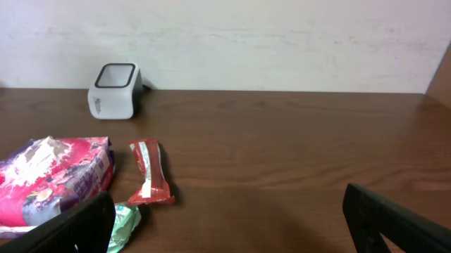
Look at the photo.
up or down, end-effector frame, gripper line to the mint-green packet, how far
No need to be exact.
Answer: You need 11cm down.
Does the mint-green packet lie left or right of the jaws?
Answer: Left, as far as I can tell.
How far away from the fingertips is the orange-red wrapper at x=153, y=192? No need to be exact.
Answer: approx 20cm
How far in the gripper's pointing direction does the mint-green packet lie beyond the fingertips? No need to be exact.
Answer: Estimated 10cm.
